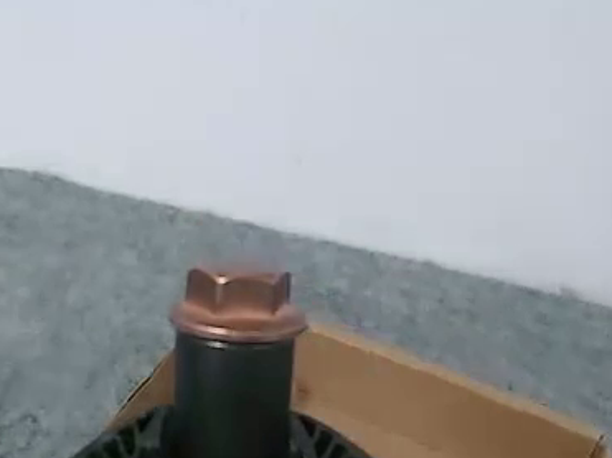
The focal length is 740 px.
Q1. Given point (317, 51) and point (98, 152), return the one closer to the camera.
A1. That's point (317, 51).

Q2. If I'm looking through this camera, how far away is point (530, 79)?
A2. Maybe 33.1cm.

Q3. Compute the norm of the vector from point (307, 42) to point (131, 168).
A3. They're about 13.8cm apart.

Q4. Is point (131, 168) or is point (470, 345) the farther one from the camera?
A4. That's point (131, 168).

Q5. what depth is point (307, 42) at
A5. Somewhere near 35.2cm.

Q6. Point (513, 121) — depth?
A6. Its depth is about 34.3cm.

